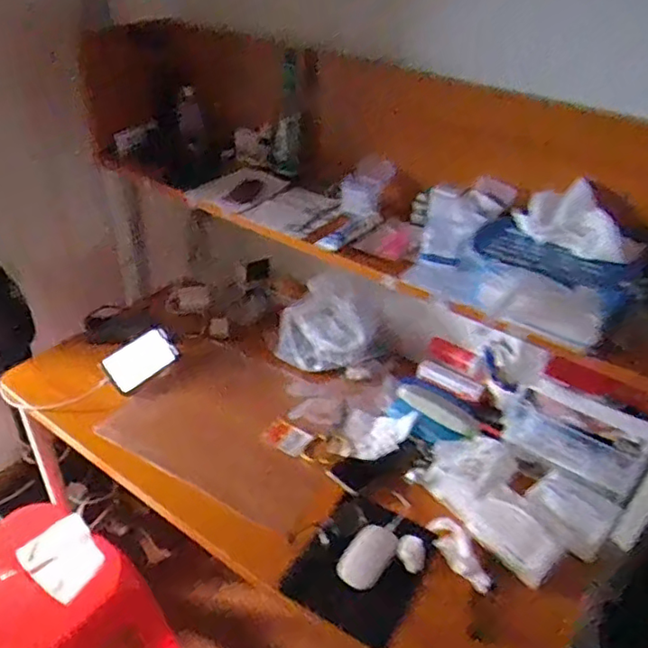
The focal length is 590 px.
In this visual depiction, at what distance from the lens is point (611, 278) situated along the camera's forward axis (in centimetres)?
74.8

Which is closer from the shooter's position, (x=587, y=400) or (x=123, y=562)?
(x=587, y=400)

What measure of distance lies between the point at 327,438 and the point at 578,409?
42.6 centimetres

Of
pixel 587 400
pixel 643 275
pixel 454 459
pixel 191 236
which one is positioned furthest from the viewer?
pixel 191 236

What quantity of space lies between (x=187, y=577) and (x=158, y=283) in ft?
2.603

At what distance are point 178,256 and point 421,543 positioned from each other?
95.8cm

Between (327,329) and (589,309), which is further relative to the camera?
(327,329)

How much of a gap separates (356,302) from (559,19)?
559 mm

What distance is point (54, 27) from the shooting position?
1.266 m

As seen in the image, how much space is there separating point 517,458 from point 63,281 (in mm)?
1197

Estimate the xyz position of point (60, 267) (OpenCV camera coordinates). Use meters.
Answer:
(-0.682, -0.146, 1.534)

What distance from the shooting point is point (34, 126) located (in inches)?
53.11

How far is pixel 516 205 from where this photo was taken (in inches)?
34.35

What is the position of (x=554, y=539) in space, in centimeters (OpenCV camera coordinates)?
(34.2, 32.0, 87.8)

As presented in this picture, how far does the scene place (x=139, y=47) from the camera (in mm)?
1112

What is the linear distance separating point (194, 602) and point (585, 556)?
3.587ft

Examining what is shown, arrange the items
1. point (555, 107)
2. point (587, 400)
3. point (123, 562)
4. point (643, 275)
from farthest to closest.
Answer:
point (123, 562)
point (587, 400)
point (555, 107)
point (643, 275)

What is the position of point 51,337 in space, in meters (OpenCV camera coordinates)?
(-0.731, 0.035, 1.589)

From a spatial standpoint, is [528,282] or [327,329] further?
[327,329]

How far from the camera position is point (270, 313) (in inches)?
50.55

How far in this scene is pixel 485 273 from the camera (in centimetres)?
82.2

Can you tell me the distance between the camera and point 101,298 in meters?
1.586

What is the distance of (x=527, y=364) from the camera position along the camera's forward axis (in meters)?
1.036
